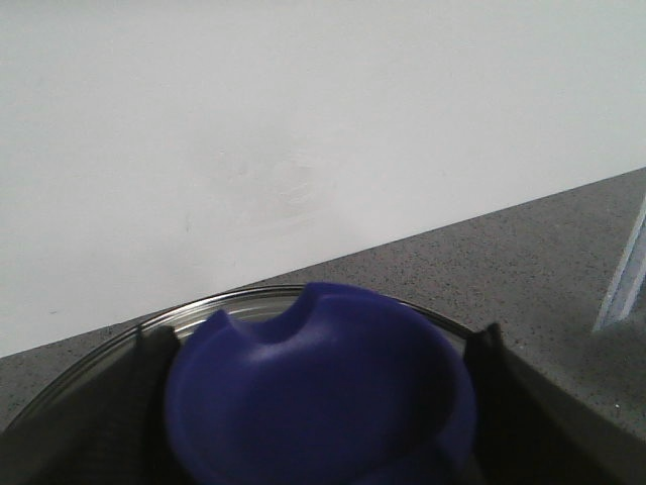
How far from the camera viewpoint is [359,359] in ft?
0.33

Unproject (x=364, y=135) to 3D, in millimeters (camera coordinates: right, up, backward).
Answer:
(33, 70, -403)

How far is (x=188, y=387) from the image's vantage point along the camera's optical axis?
0.09 metres

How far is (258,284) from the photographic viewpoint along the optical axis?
425mm

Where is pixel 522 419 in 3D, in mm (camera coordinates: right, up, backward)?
(32, -32, -81)

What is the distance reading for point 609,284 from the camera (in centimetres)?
43.1

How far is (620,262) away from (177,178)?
0.38 metres

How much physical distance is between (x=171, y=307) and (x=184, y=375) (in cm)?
32.6

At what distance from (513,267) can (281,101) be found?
0.26 meters

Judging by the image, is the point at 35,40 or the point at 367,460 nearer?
the point at 367,460

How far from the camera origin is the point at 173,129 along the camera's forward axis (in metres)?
0.33

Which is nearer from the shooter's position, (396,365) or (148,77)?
(396,365)

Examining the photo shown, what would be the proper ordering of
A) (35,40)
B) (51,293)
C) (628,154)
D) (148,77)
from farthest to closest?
(628,154) > (51,293) > (148,77) > (35,40)

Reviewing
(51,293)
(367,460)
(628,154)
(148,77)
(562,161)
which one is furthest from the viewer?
(628,154)

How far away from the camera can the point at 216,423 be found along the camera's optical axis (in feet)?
0.30

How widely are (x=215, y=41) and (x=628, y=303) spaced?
37.7 cm

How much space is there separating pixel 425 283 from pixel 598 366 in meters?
0.14

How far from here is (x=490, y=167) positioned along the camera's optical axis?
489 mm

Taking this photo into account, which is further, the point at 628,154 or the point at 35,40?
the point at 628,154

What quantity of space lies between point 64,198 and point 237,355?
269mm

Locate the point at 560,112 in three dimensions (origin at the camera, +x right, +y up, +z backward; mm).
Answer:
(233, 108, -493)

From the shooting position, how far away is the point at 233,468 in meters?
0.09

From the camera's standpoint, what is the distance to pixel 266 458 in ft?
0.29
